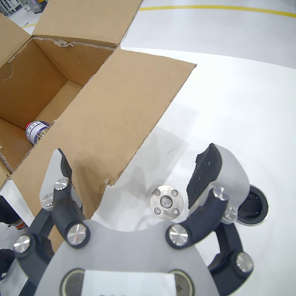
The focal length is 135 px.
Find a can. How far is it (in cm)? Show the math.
Pixel: (36, 130)
Opposite edges: (27, 139), (42, 120)
Span in pixels = √((42 − 27)² + (139 − 120)²) = 24 px
Real span ≈ 5.6 cm
Distance from the camera = focal length × real span / span in pixels = 135 × 5.6 / 24 = 31.5 cm
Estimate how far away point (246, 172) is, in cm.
22.6
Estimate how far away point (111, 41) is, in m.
0.196
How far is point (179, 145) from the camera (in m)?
0.280
